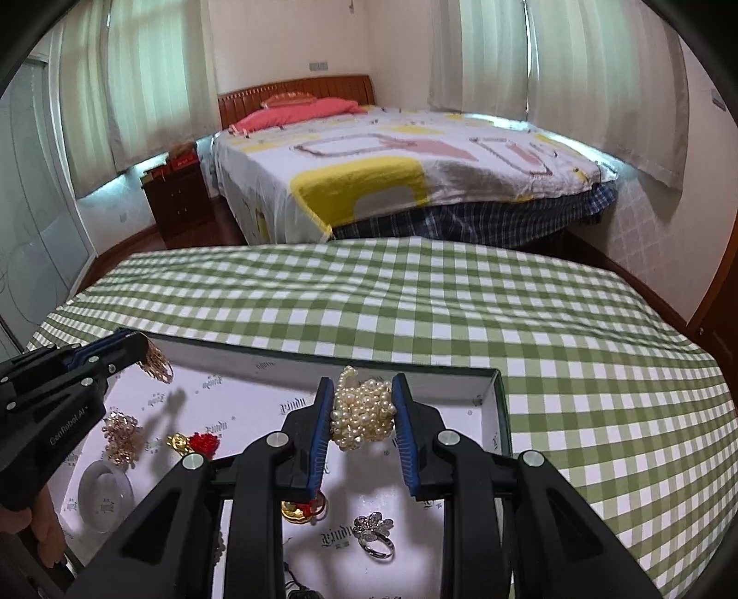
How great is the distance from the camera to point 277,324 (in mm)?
233

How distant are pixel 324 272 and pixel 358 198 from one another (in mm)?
148

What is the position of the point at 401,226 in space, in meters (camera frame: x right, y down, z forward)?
(0.067, -0.149, 0.445)

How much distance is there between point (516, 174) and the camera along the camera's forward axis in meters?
0.538

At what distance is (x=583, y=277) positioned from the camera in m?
0.294

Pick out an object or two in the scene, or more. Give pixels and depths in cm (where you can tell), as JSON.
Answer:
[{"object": "clear round dish", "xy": [104, 496]}, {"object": "shallow white-lined box", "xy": [485, 406], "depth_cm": 16.1}, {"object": "silver flower ring", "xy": [376, 535]}, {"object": "gold charm", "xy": [196, 443], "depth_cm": 15.2}, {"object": "gold chain", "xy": [159, 367]}]

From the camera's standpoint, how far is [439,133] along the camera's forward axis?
69.5cm

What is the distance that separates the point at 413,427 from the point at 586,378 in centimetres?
19.0

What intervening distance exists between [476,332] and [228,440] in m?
0.199

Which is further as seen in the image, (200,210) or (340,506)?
(200,210)

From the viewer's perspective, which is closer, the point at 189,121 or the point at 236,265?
the point at 236,265

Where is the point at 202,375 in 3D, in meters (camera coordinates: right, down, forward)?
(-0.130, 0.049, 0.203)

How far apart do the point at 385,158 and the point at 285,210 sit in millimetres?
187

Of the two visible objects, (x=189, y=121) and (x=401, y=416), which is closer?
(x=401, y=416)

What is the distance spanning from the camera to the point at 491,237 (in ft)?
1.959

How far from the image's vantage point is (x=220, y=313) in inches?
10.11

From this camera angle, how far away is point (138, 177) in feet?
4.964

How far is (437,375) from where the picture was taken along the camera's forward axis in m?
0.161
